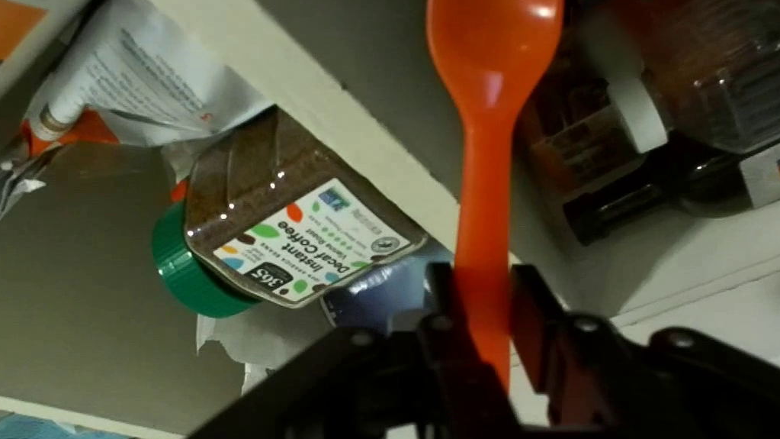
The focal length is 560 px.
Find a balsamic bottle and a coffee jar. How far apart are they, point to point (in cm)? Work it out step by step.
Balsamic bottle: at (707, 179), depth ~ 31.3 cm
Coffee jar: at (297, 228), depth ~ 23.4 cm
Difference across the image ~ 22.0 cm
Depth difference = 31.3 - 23.4 = 7.9 cm
Straight-line distance = sqrt(difference across the image**2 + depth difference**2) = sqrt(22.0**2 + 7.9**2) = 23.4 cm
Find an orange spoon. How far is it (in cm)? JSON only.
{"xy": [495, 29], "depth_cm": 16.3}
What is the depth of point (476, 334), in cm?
16.0
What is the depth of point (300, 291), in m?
0.269
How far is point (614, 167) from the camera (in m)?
0.380
